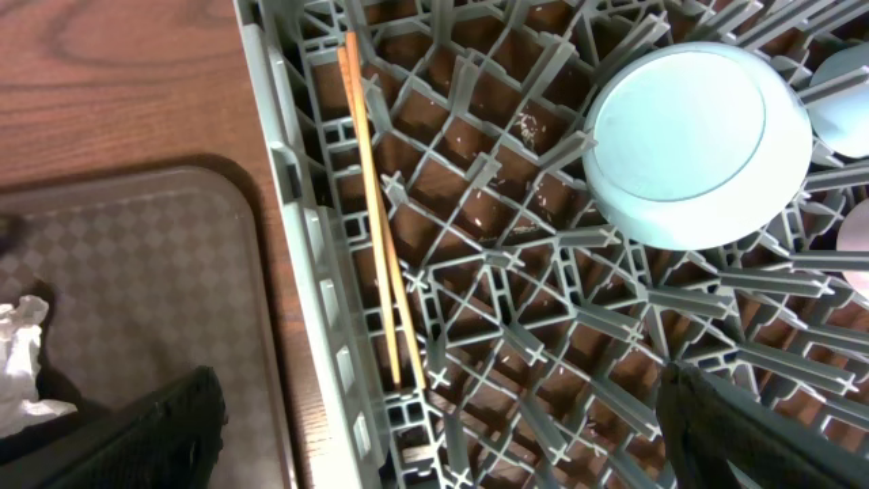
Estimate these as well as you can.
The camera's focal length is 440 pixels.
(1) wrist view, fingers at the white tissue, up or down? Reply in plain English.
Solution: Down in the wrist-cam view.
(2) Give the along-axis distance from the fingertip plane to the white tissue. Report lengths in inches. A rough figure will do. Reply in plain English.
Solution: 6 inches from the fingertips.
(3) Looking at the image, does the white tissue sit to the right of the end effector? Write 1 for yes and 0 for no.
Solution: 0
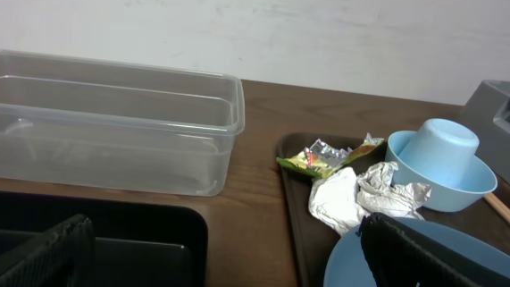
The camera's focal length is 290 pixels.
(4) Give the along-axis distance from the fingertip plane to the small light-blue bowl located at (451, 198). Report lengths in inches. A rough figure will do. Reply in plain English.
Solution: 7 inches from the fingertips.
(5) Looking at the image, does the small light-blue bowl sit to the right of the end effector? Write 1 for yes and 0 for no.
Solution: 1
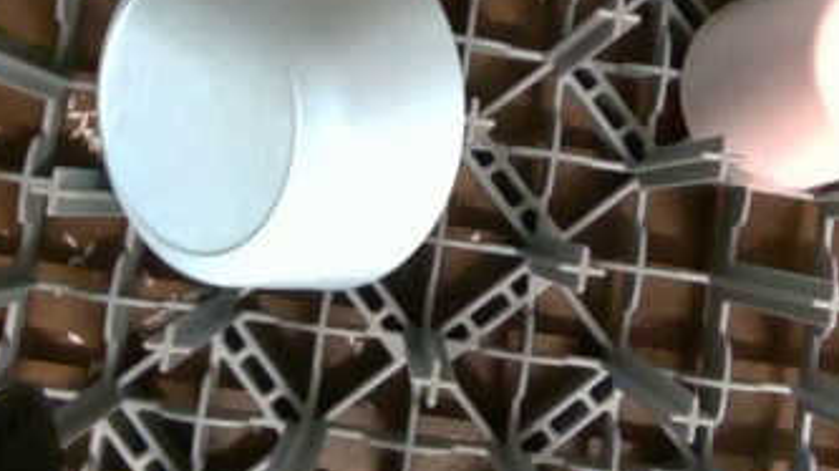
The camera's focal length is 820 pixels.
(6) Give the along-axis distance from the fingertip plane to the white cup located at (280, 69). Report lengths in inches. A rough figure will do. Reply in plain English.
Solution: 5 inches from the fingertips.
(7) Looking at the image, does the white cup located at (280, 69) sit to the right of the end effector? Write 1 for yes and 0 for no.
Solution: 0
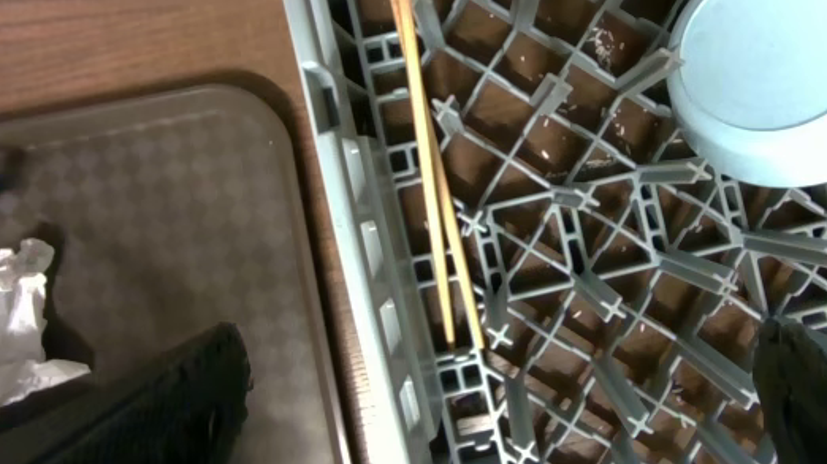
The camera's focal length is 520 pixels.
(8) Give the along-axis distance from the fingertip plane to the white tissue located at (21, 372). Report lengths in inches. A rough figure will do. Reply in plain English.
Solution: 6 inches from the fingertips.
(9) Looking at the image, does the white tissue sit to the right of the end effector? Write 1 for yes and 0 for no.
Solution: 0
